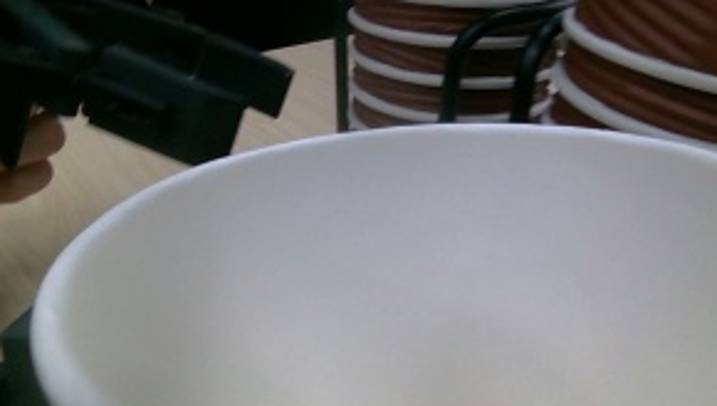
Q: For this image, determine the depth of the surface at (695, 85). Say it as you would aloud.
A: Eleven centimetres.
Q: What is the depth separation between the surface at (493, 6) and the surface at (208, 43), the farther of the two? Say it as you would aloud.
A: Four centimetres.
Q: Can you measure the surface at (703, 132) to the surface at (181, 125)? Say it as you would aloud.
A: Thirteen centimetres.
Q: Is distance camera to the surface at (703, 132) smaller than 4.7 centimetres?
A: No.
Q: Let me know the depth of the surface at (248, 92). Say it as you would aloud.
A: Twenty-three centimetres.
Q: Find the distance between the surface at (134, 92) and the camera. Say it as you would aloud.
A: Fourteen centimetres.
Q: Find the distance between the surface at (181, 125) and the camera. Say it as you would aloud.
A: Fifteen centimetres.
